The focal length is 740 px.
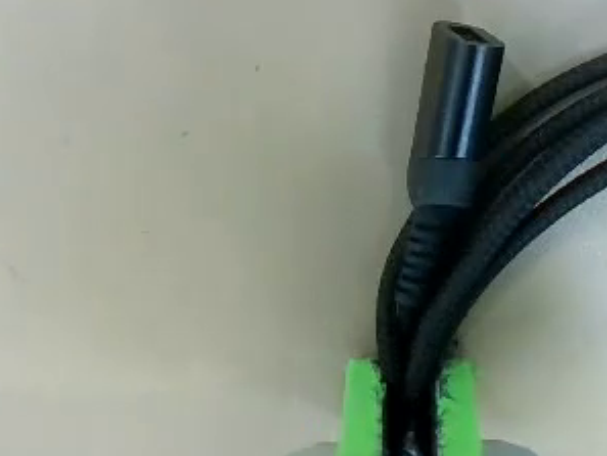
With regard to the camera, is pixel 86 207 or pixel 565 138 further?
pixel 86 207

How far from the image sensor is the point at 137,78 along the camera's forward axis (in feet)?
0.481

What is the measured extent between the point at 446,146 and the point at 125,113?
68 millimetres

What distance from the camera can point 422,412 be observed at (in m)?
0.147

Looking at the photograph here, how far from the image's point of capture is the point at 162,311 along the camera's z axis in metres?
0.164

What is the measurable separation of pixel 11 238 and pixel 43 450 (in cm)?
6.0

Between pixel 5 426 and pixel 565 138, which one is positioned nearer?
pixel 565 138

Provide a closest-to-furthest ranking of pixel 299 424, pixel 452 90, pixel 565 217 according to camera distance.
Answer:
pixel 452 90, pixel 565 217, pixel 299 424

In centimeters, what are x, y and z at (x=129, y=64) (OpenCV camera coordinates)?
(-3.6, -3.3, 14.6)

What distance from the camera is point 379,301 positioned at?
0.149m

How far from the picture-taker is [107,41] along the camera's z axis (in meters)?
0.145

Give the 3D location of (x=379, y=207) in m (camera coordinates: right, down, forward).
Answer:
(0.015, -0.004, 0.148)

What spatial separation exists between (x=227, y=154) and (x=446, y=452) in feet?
0.238

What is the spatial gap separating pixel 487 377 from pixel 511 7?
79mm

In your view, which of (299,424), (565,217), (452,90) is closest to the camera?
(452,90)

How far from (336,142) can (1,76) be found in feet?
0.246

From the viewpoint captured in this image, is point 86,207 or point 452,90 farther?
point 86,207

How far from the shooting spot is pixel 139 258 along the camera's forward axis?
160mm

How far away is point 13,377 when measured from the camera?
17.8cm

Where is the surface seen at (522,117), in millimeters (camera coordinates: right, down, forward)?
(41, -21, 134)

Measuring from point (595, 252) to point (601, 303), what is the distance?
1.2 cm

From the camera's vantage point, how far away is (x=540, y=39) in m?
0.132

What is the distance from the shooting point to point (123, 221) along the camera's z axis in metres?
0.158
